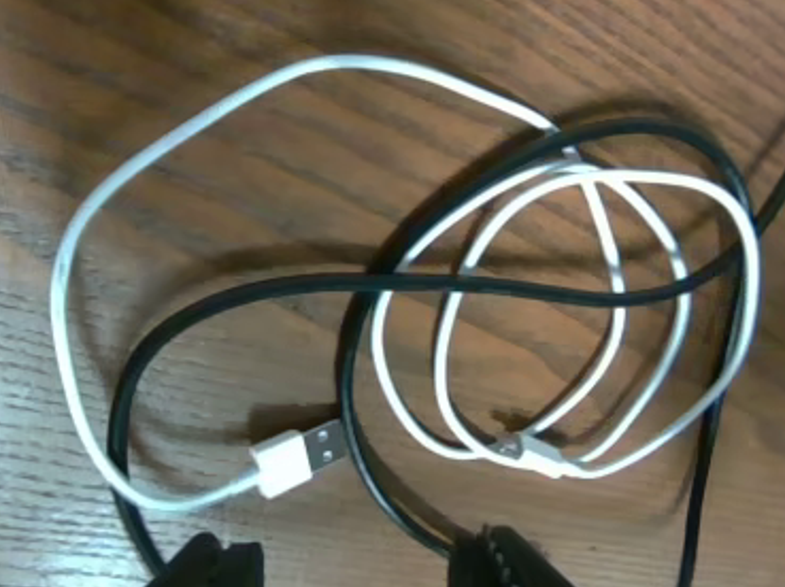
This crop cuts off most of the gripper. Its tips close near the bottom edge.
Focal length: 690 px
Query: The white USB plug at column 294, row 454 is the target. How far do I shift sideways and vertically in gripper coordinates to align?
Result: 1.2 cm left / 3.8 cm down.
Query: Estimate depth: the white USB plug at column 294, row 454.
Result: 17.9 cm.
